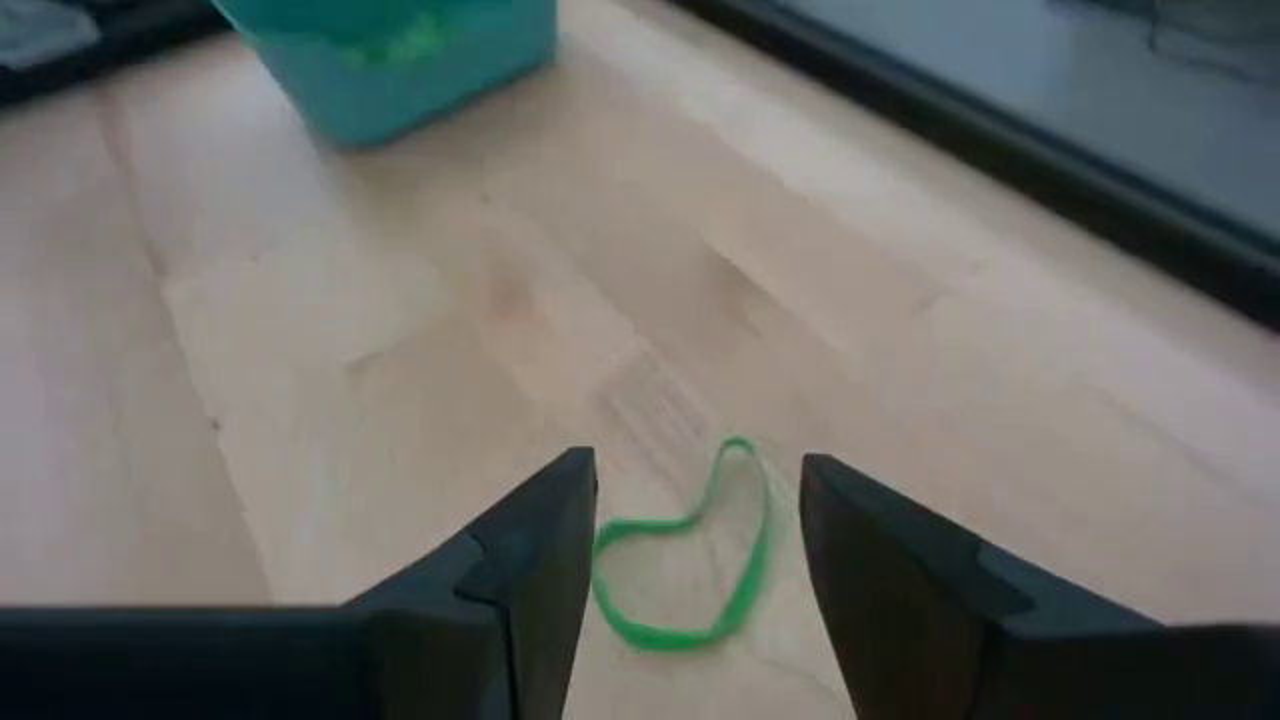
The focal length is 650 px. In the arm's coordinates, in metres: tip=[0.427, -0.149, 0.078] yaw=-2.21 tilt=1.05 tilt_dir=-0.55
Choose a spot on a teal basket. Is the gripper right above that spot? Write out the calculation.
Teal basket: pixel (375, 63)
Going straight down, the gripper lands at: (725, 624)
Offset right in the image ≈ -0.137 m
Offset up in the image ≈ 0.231 m
Image right, in the arm's axes = (cos(yaw), sin(yaw)) = (cos(-2.21), sin(-2.21)) = (-0.597, -0.803)
Image up, in the arm's axes = (-sin(yaw), cos(yaw)) = (0.803, -0.597)
Move = offset right × image right + offset up × image up = -0.137 × (-0.597, -0.803) + 0.231 × (0.803, -0.597) = (0.267, -0.028) m
New position = tip + move = (0.427, -0.149) + (0.267, -0.028) = (0.694, -0.177) m
Distance to move = √(0.267² + (-0.028)²) = 0.268 m
Lined up (within 0.02 m)? 0.268 ≥ 0.02, so no
